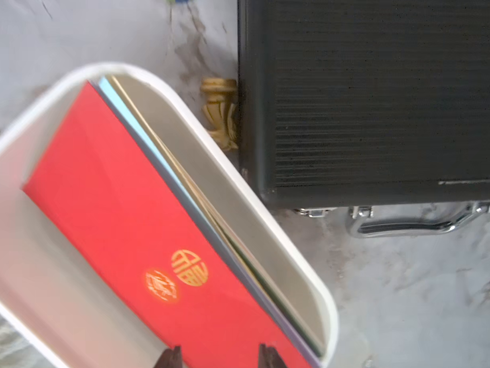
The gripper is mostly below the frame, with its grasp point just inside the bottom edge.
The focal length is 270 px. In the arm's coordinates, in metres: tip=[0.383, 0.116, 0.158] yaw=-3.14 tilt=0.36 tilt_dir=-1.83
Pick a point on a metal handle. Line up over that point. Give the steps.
Metal handle: at (414, 223)
Where the gripper would land: (210, 281)
Error right in the picture ≈ 0.195 m
Error up in the picture ≈ 0.021 m
Picture right, in the arm's axes = (cos(yaw), sin(yaw)) = (cos(-3.14), sin(-3.14)) = (-1.000, -0.002)
Picture up, in the arm's axes = (-sin(yaw), cos(yaw)) = (0.002, -1.000)
Move = error right · picture right + error up · picture up = 0.195 · (-1.000, -0.002) + 0.021 · (0.002, -1.000) = (-0.195, -0.021) m
Goal = tip + move = (0.383, 0.116) + (-0.195, -0.021) = (0.188, 0.095) m
Length of the move = √((-0.195)² + (-0.021)²) = 0.196 m
Lined up before moving (within 0.02 m)? 0.196 ≥ 0.02, so no
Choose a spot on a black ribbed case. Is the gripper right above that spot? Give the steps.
Black ribbed case: at (424, 94)
Where the gripper would land: (210, 281)
Error right in the picture ≈ 0.136 m
Error up in the picture ≈ 0.110 m
Picture right, in the arm's axes = (cos(yaw), sin(yaw)) = (cos(-3.14), sin(-3.14)) = (-1.000, -0.002)
Picture up, in the arm's axes = (-sin(yaw), cos(yaw)) = (0.002, -1.000)
Move = error right · picture right + error up · picture up = 0.136 · (-1.000, -0.002) + 0.110 · (0.002, -1.000) = (-0.136, -0.110) m
Goal = tip + move = (0.383, 0.116) + (-0.136, -0.110) = (0.247, 0.006) m
Length of the move = √((-0.136)² + (-0.110)²) = 0.175 m
Lined up (within 0.02 m)? 0.175 ≥ 0.02, so no
